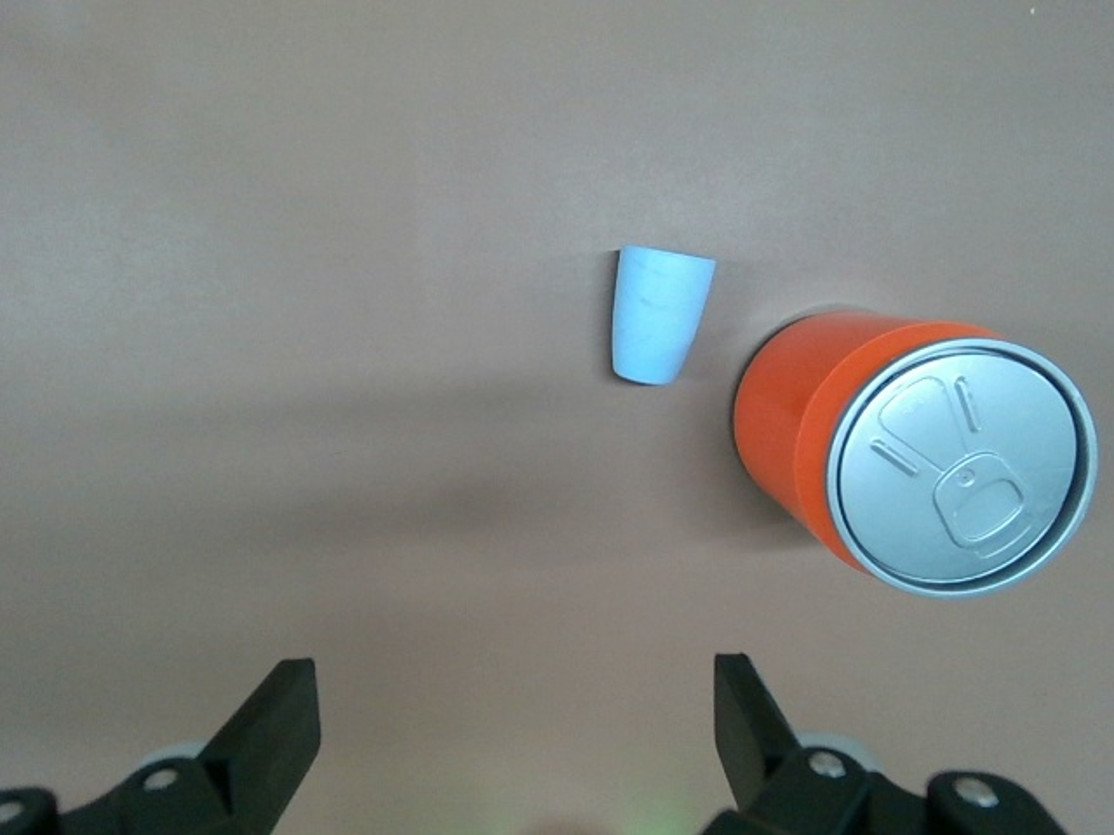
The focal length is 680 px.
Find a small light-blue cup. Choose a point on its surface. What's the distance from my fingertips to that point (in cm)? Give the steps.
Where the fingertips would meet: pixel (516, 665), depth: about 16.4 cm
Small light-blue cup: pixel (660, 313), depth: about 53.1 cm
Ahead = object depth - fingertip depth = 53.1 - 16.4 = 36.7 cm
Right of the fingertips: about 8.9 cm
Down from the fingertips: about -14.3 cm
Total distance = sqrt(ahead^2 + right^2 + down^2) = sqrt(36.7^2 + 8.9^2 + (-14.3)^2) = 40.4 cm
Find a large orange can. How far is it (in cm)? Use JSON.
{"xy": [869, 453], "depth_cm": 40.8}
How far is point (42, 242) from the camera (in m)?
0.583
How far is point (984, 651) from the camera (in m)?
0.650
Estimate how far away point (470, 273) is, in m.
0.587
